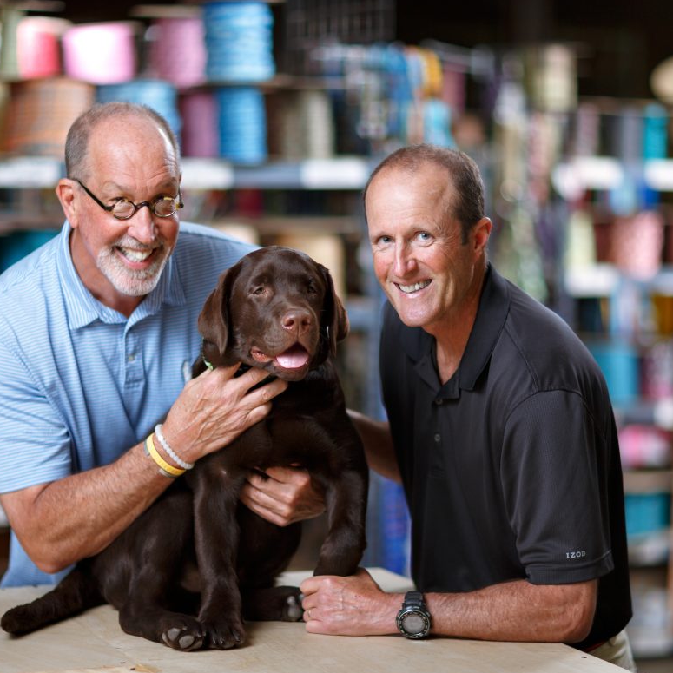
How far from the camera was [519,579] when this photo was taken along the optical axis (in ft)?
6.79

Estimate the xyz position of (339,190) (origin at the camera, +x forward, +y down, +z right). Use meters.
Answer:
(5.17, -0.75, 0.02)

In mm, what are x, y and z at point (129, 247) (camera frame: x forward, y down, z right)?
(2354, -208, -482)

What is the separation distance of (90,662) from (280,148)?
2.86 metres

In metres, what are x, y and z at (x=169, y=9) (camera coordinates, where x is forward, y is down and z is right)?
(4.40, -1.42, -0.73)

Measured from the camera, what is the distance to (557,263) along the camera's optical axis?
16.5 ft

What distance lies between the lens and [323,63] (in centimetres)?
455

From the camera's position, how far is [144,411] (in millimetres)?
2545

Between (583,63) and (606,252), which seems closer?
(606,252)

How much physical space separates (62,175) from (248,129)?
0.80m

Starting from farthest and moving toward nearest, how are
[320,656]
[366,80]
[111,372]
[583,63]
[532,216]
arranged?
[583,63] > [532,216] > [366,80] > [111,372] > [320,656]

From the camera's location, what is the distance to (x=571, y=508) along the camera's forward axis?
6.50 ft

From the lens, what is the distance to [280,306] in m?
2.16

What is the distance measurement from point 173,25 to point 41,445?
8.28ft

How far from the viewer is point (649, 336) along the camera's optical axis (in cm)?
555

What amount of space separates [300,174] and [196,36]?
0.75 meters

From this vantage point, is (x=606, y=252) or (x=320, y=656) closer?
(x=320, y=656)

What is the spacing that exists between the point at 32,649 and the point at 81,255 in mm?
977

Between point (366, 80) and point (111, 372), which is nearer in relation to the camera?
point (111, 372)

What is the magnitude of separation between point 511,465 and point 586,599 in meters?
0.30

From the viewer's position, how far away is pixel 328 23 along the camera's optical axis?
455 cm

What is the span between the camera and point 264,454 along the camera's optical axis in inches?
88.8

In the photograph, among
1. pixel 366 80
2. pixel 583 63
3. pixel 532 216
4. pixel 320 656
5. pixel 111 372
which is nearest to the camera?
pixel 320 656
